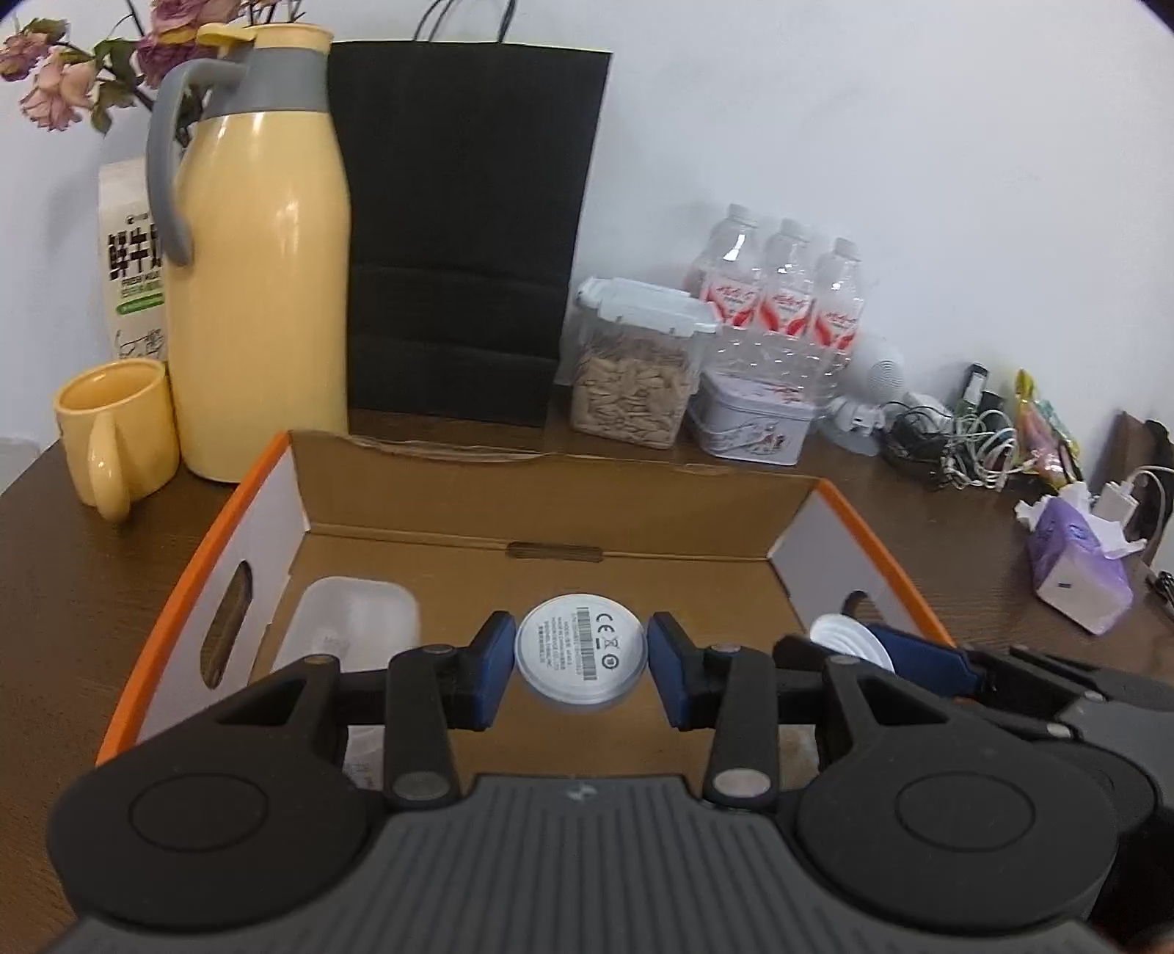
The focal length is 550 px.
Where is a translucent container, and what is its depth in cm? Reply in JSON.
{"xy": [646, 339], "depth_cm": 43.5}
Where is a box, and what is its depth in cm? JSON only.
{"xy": [739, 551], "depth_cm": 35.7}
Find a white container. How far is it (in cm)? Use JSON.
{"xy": [739, 419], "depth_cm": 48.1}
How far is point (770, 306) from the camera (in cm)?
51.3
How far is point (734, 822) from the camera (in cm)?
5.2
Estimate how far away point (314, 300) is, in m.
0.312
